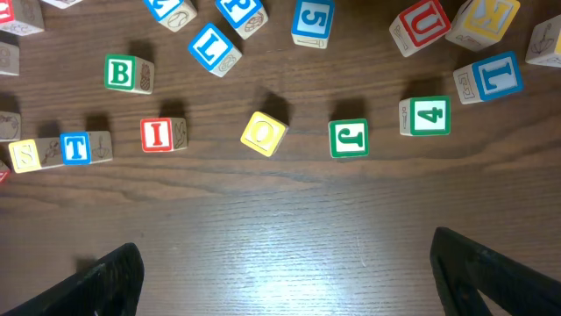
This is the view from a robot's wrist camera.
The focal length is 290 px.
For the green-faced cube at [425, 115] to end up at the yellow-faced cube at [266, 130], does it shift right or left? left
Does the yellow-faced cube at [266, 130] have a width above 3 inches? (yes/no) no
